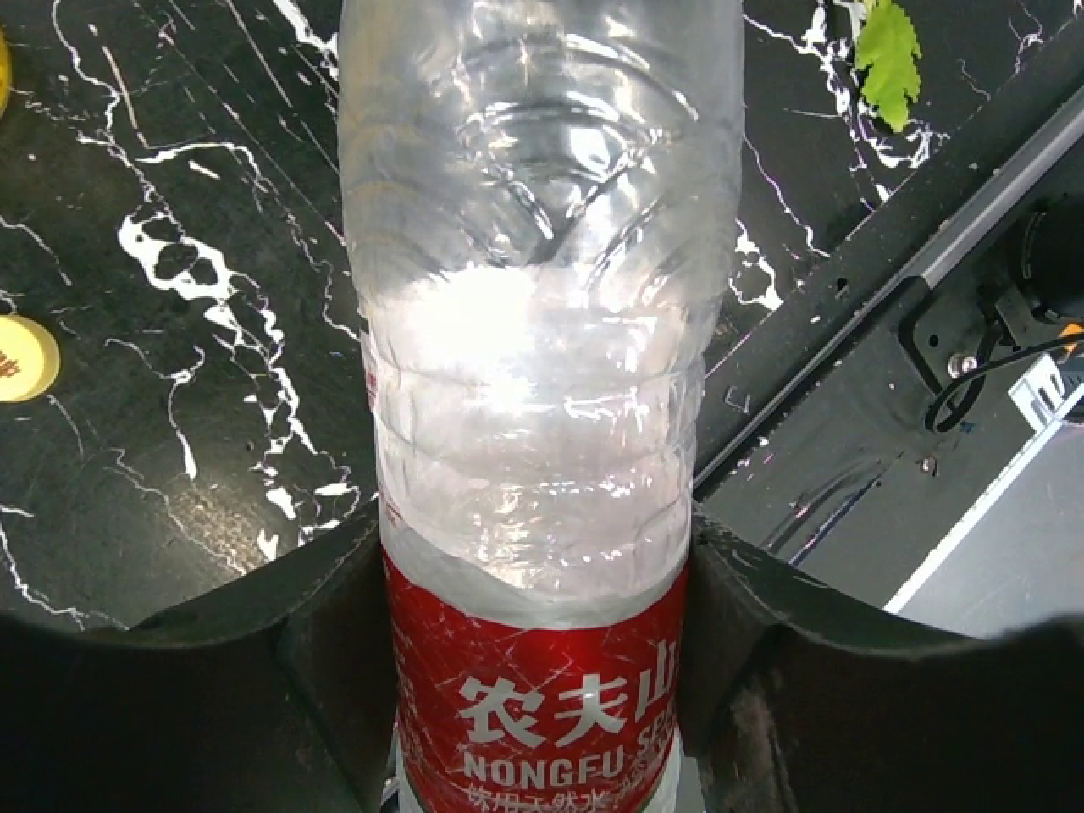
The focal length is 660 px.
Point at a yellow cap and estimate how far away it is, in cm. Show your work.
Location: (27, 346)
Edges: (30, 322), (30, 398)
Span in pixels = 398 - 322 = 76 px
Physical span: about 2.6 cm
Depth = focal length * physical span / span in pixels = 660 * 2.6 / 76 = 22.6 cm
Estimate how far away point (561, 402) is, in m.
0.09
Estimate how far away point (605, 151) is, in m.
0.08
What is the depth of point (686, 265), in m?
0.09
